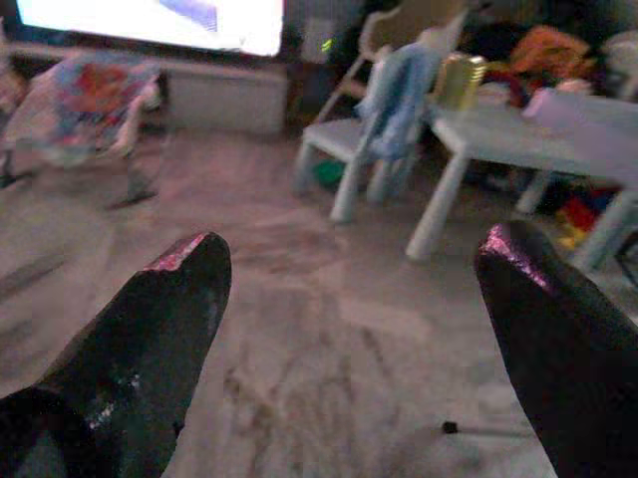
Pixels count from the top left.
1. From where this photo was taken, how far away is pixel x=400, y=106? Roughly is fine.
52 inches
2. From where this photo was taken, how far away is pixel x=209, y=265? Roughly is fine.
3 inches
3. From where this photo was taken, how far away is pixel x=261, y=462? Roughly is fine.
32 inches
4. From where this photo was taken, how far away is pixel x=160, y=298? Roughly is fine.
3 inches
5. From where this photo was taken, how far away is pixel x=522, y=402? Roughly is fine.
3 inches
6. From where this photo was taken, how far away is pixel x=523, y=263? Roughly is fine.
3 inches
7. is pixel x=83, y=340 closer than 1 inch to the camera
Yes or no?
No
